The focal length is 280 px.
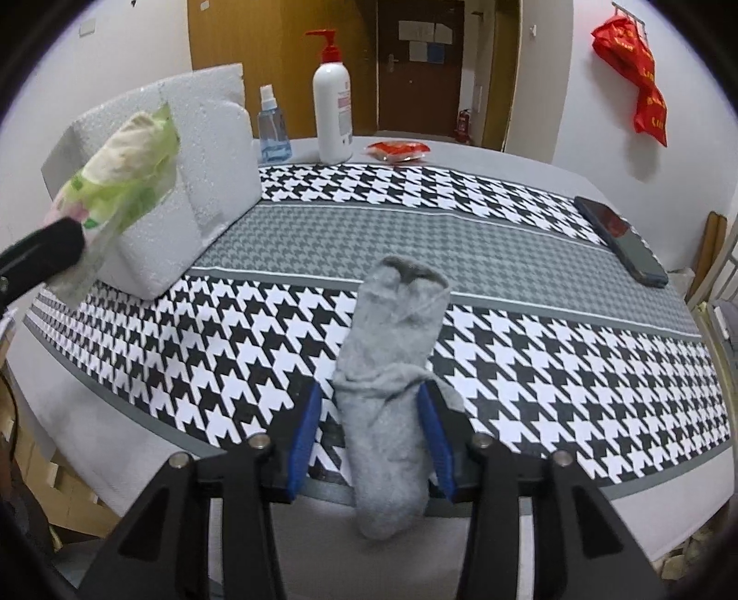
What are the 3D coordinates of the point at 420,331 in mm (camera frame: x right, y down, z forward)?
(26, 9, 143)

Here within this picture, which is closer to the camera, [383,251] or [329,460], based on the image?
[329,460]

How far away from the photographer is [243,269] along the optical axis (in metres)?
0.205

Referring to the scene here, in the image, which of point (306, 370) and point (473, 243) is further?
point (473, 243)

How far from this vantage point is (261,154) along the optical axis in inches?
15.96

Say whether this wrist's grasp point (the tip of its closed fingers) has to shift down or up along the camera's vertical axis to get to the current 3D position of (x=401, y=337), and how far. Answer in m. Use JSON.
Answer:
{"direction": "up", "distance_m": 0.025}

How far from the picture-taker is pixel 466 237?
0.742 ft

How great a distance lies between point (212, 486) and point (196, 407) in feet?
0.279

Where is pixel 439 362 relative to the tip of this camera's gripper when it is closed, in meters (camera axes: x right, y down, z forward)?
(0.037, -0.010, 0.020)

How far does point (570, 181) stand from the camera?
365 millimetres

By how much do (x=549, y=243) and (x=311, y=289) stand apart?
224 mm

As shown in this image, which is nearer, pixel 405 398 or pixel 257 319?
pixel 405 398

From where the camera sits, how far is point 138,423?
0.119m

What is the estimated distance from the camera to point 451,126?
301.8cm

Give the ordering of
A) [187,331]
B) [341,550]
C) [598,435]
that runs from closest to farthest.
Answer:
[341,550] < [598,435] < [187,331]

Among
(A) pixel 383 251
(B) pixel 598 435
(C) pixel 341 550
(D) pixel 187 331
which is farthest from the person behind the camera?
(A) pixel 383 251

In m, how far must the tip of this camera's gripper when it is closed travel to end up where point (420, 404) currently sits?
0.026

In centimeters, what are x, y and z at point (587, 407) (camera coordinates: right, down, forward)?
(12.8, 5.5, 12.3)

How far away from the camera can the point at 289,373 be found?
0.480 ft

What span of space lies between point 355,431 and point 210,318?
0.129 metres

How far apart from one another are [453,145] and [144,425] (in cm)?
55.4

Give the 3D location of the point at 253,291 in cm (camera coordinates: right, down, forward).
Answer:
(-8.2, -1.6, 18.8)

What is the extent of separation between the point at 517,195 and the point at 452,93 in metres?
3.650

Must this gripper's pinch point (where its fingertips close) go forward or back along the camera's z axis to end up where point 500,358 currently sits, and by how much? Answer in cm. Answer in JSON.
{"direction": "forward", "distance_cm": 2.0}

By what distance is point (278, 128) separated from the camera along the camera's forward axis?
34.3 centimetres

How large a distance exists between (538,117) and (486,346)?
1576 millimetres

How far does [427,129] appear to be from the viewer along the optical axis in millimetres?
3129
